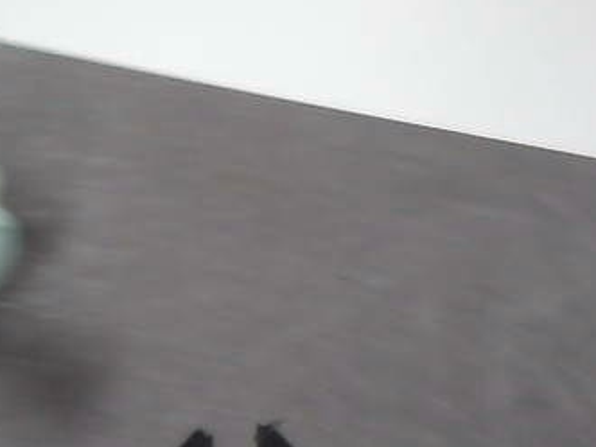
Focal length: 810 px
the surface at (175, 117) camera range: 643 millimetres
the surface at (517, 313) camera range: 486 millimetres
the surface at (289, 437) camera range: 350 millimetres
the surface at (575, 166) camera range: 731 millimetres
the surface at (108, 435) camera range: 327 millimetres
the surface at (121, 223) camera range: 480 millimetres
